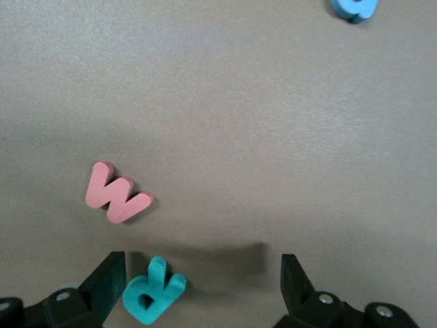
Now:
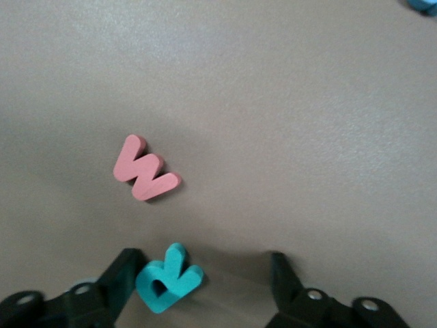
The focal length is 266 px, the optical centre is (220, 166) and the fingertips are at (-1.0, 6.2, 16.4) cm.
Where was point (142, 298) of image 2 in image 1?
[131, 313]
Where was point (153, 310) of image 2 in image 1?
[143, 322]
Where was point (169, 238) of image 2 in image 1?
[150, 252]
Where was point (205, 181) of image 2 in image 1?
[177, 195]
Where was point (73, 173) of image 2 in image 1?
[44, 206]
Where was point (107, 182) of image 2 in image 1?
[80, 210]
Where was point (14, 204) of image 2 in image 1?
out of view
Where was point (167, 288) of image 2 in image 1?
[154, 300]
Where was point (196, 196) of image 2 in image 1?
[170, 210]
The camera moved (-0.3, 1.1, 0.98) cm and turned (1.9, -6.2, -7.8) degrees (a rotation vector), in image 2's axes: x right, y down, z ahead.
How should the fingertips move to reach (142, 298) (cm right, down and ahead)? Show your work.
Same point in image 1: (131, 313)
Lens distortion: small
With the camera's turn undone = (131, 313) rotated by (-1.9, 6.2, 7.8) degrees = (141, 308)
Parallax in y = 308 − 298 = 10 px
Pixels from centre = 308 − 166 = 142 px
Depth = (focal length × move down − pixels from centre × move ahead) / parallax = (266 × 1.1 − 142 × 0.98) / 10 = (292.6 − 139.16) / 10 = 153.44 / 10 = 15.3 cm
Right of the camera = (x − centre x) × depth / focal length = (142 − 220) × 15.3 / 266 = -4.5 cm
Down from the camera = (y − centre y) × depth / focal length = (298 − 166) × 15.3 / 266 = 7.6 cm
Offset = (right, down, depth) − fingertips = (-4.5, 7.6, 15.3) − (-1.0, 6.2, 16.4) = (-3.5, 1.4, -1.1) cm
Between the fingers? maybe
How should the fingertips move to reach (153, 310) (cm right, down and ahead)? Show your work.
Same point in image 1: (143, 322)
Lens distortion: small
With the camera's turn undone = (143, 322) rotated by (-1.9, 6.2, 7.8) degrees = (152, 319)
Parallax in y = 319 − 310 = 9 px, too small to triangulate
Depth by eye ≈ 14.4 cm
Right of the camera = (x − centre x) × depth / focal length = (153 − 220) × 14.4 / 266 = -3.6 cm
Down from the camera = (y − centre y) × depth / focal length = (310 − 166) × 14.4 / 266 = 7.8 cm
Offset = (right, down, depth) − fingertips = (-3.6, 7.8, 14.4) − (-1.0, 6.2, 16.4) = (-2.6, 1.6, -2.0) cm
Between the fingers? maybe
